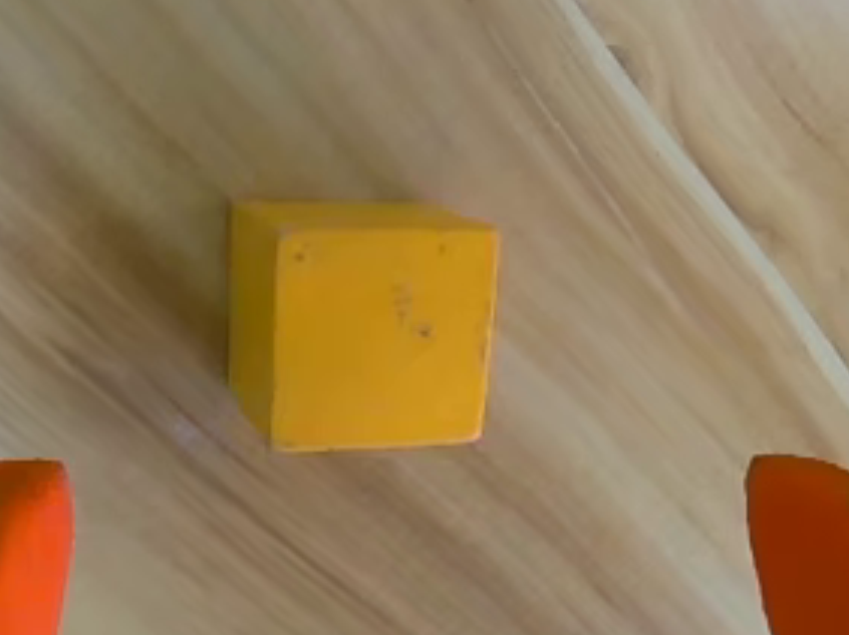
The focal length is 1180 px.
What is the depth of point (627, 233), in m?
0.257
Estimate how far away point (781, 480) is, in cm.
14.2
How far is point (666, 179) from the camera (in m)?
0.256
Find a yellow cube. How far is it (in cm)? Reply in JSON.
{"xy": [365, 323], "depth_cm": 20.4}
